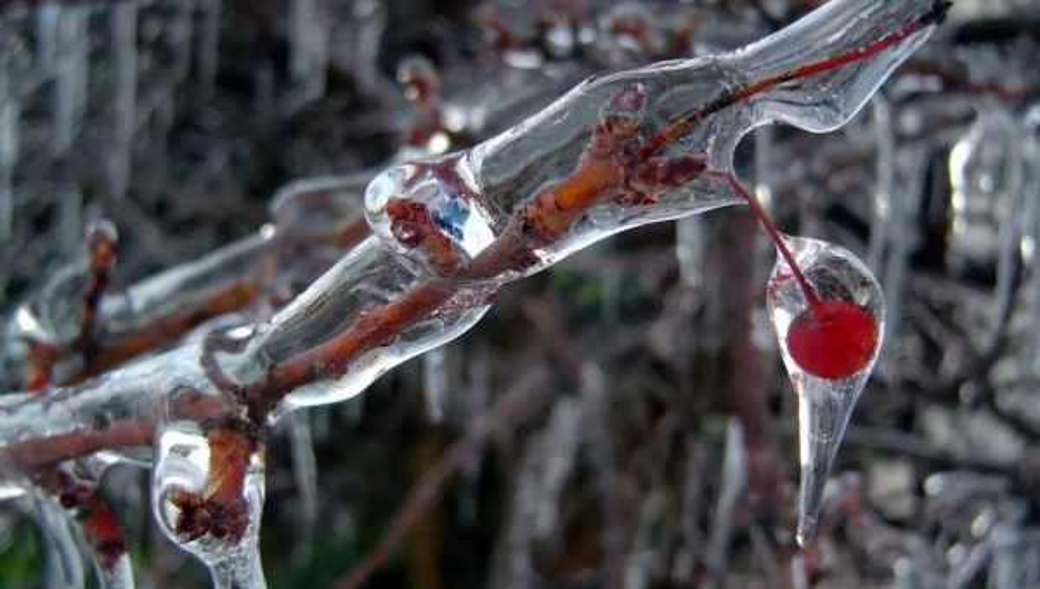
the red cherry at pixel (832,340) distance from viewpoint (cm):
20.6
the red stem at pixel (773,236) ↔ the frozen bud at pixel (429,215) distance (cm):
3.5
the frozen bud at pixel (429,215) camera range (cm):
19.3
measured distance the spot at pixel (61,440) to the red cherry at pixel (832,340) (cm):
9.1
the red stem at pixel (773,236) depth (cm):
20.2
